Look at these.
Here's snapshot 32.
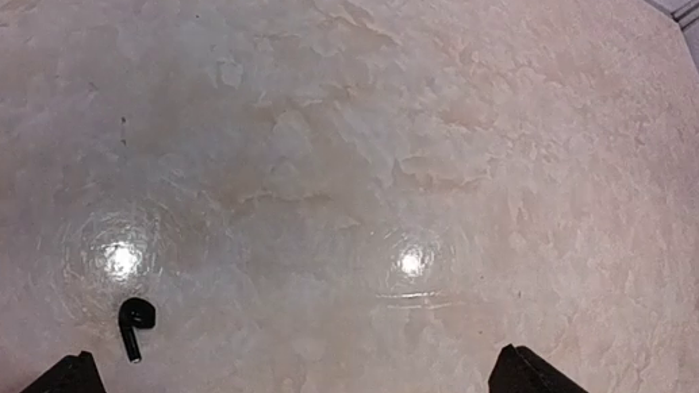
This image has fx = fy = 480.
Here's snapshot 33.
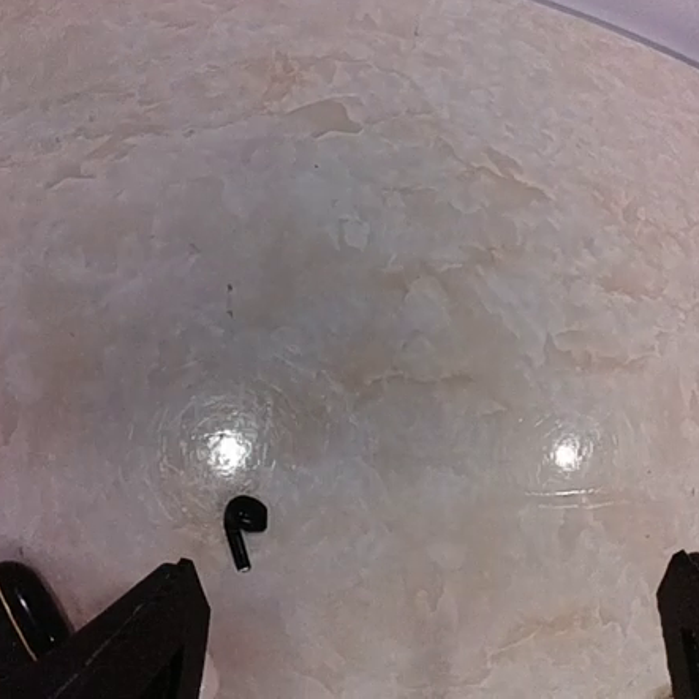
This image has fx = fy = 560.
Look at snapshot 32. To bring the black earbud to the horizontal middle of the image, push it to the right.
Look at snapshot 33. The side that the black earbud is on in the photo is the left.
